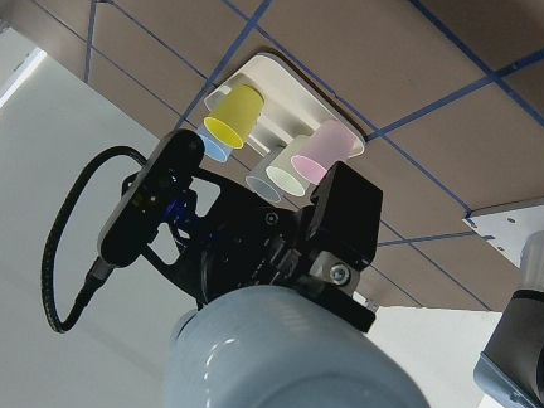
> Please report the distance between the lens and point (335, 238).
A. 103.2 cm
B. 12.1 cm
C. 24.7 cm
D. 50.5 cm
C
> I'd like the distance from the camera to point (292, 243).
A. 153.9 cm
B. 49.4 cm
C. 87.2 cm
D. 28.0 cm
D
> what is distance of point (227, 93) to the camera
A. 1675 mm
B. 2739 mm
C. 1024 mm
C
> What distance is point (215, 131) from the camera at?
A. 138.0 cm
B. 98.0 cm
B
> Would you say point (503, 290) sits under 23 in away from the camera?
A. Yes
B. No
B
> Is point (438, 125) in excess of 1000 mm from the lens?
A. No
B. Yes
A
